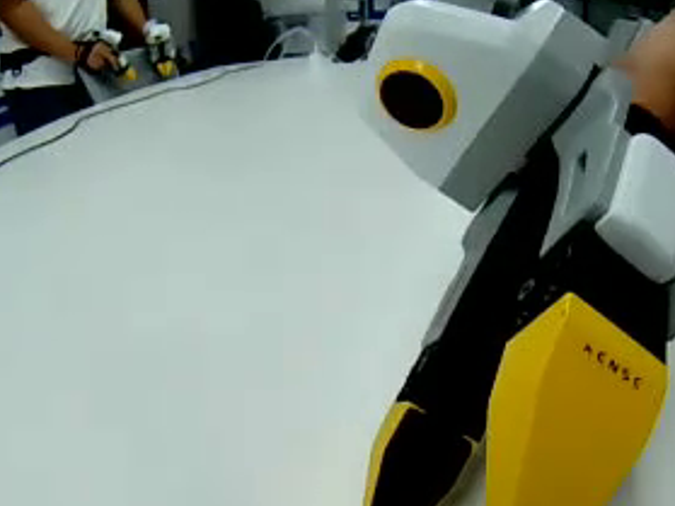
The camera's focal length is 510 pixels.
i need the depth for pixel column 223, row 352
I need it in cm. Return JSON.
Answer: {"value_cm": 23.6}
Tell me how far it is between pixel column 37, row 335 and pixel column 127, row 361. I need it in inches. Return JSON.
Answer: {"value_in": 3.1}
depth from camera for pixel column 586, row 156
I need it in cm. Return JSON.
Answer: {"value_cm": 11.4}
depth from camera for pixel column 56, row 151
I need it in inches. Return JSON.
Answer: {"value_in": 30.0}
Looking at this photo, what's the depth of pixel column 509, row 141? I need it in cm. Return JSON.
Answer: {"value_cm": 15.5}
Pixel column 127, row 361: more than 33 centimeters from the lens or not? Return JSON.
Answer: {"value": false}
